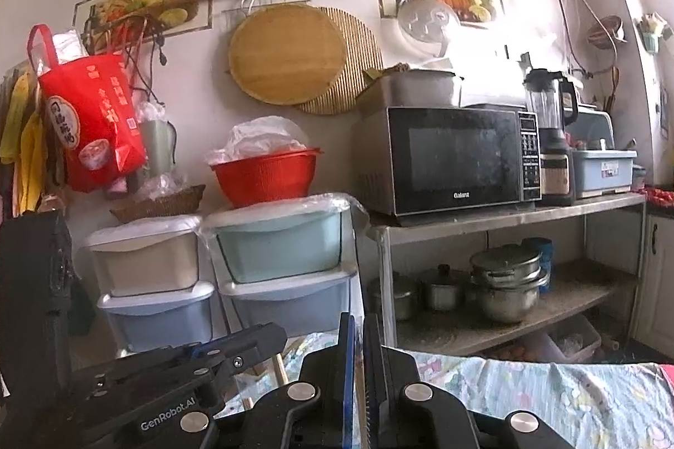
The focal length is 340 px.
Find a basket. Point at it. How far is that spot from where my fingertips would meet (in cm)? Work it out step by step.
Where the fingertips would meet: at (360, 334), depth ≈ 12.9 cm
Basket: at (275, 176), depth ≈ 75.4 cm
Ahead = object depth − fingertip depth = 75.4 − 12.9 = 62.5 cm
Right of the fingertips ≈ -18.7 cm
Down from the fingertips ≈ -18.1 cm
Distance = √(ahead² + right² + down²) = √(62.5² + (-18.7)² + (-18.1)²) = 67.7 cm
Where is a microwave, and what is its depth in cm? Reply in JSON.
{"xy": [417, 159], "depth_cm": 77.8}
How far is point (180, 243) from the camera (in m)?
0.723
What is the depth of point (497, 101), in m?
1.184
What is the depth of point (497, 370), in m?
0.539
